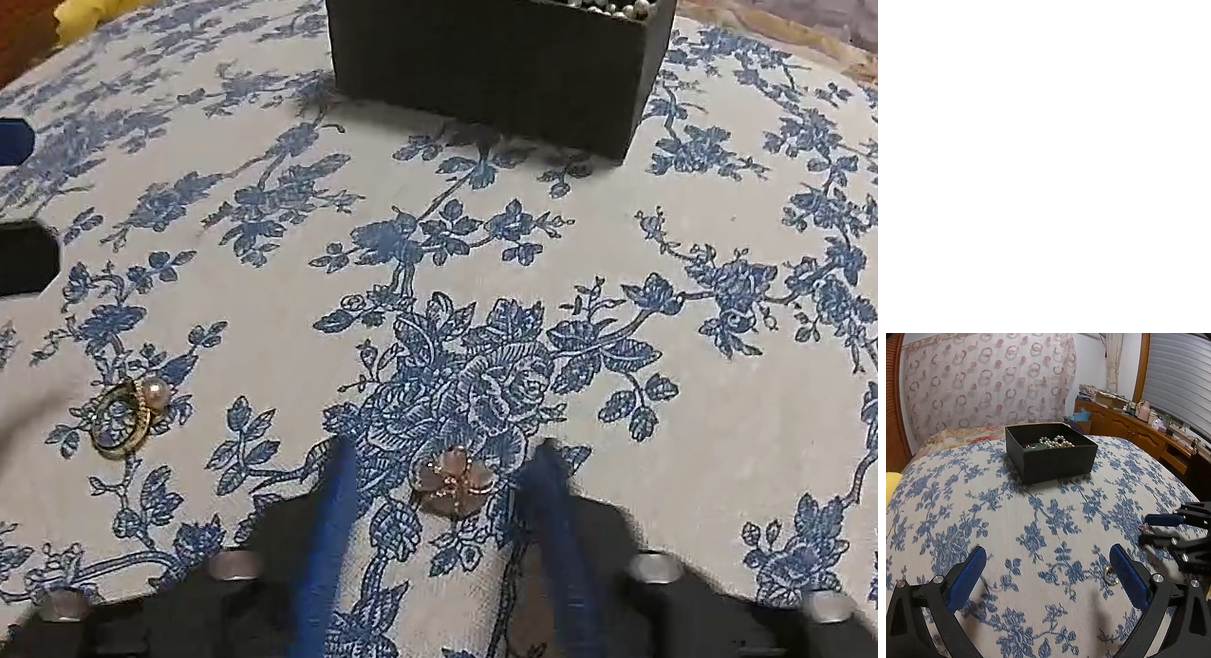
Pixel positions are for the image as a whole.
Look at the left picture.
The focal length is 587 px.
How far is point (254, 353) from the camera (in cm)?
15.4
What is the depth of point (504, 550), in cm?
11.8
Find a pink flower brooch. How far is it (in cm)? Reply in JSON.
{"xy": [455, 478], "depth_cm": 12.8}
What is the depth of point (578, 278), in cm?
17.0
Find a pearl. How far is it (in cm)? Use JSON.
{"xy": [127, 417], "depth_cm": 13.9}
